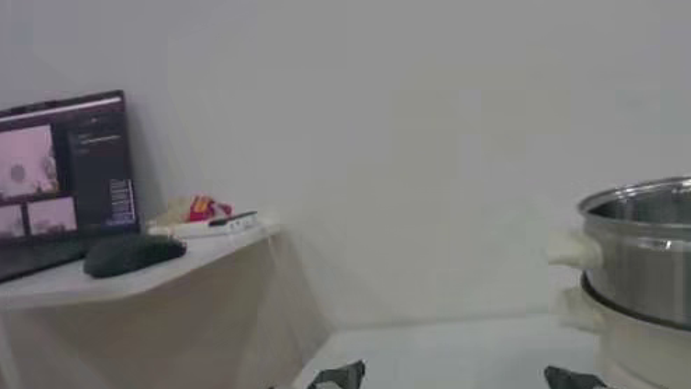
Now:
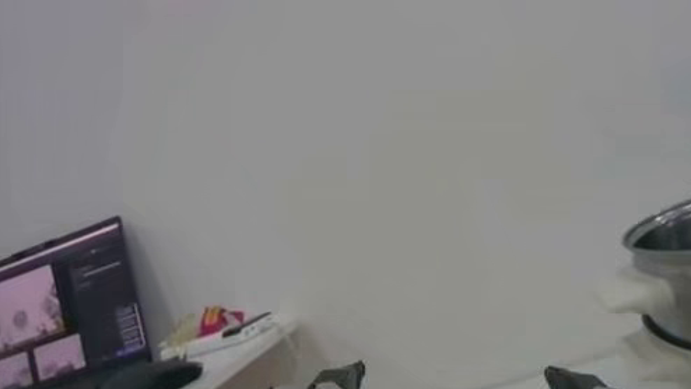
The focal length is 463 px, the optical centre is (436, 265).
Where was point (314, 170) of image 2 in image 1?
[321, 81]
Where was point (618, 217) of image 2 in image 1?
[601, 186]
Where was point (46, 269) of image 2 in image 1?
[46, 129]
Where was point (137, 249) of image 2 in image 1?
[137, 126]
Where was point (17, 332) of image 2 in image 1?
[13, 185]
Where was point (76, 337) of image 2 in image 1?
[69, 200]
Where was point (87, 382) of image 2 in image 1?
[76, 244]
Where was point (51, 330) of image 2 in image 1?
[46, 189]
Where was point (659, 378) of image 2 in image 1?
[578, 327]
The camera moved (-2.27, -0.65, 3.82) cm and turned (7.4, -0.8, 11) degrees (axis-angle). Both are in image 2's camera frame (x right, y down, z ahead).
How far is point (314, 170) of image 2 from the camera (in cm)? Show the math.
In image 1: (321, 81)
Lens distortion: small
With the camera's turn undone = (321, 81) rotated by (-7.4, 0.8, -11) degrees = (306, 171)
Shift in x = 306 - 314 = -8 px, too small to triangulate
Estimated depth ~ 70.8 cm
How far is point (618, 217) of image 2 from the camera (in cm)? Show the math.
In image 1: (601, 186)
Lens distortion: small
With the camera's turn undone = (601, 186) rotated by (-7.4, 0.8, -11) degrees = (593, 216)
Shift in x = 593 - 618 = -25 px
Pixels from centre = 593 - 436 = 157 px
Depth = (focal length * move right - pixels from centre * move ahead) / shift = (463 * (-2.27) - 157 * 3.82) / (-25) = (-1051.01 - 599.74) / (-25) = -1650.75 / (-25) = 66.0 cm
